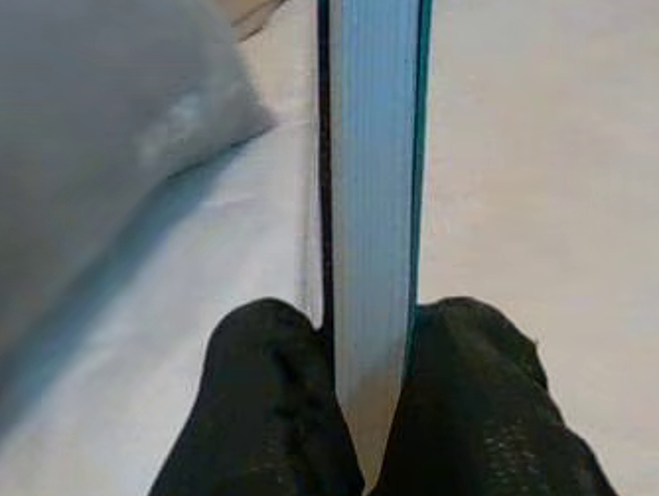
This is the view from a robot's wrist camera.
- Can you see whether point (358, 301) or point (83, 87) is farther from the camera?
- I'd go with point (83, 87).
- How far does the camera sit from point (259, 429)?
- 69 mm.
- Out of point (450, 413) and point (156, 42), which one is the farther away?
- The more distant is point (156, 42).
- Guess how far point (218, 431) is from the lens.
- Maybe 70 mm.
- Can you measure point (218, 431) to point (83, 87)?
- About 354 mm apart.
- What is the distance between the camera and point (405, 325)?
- Point (405, 325) sits about 80 mm away.
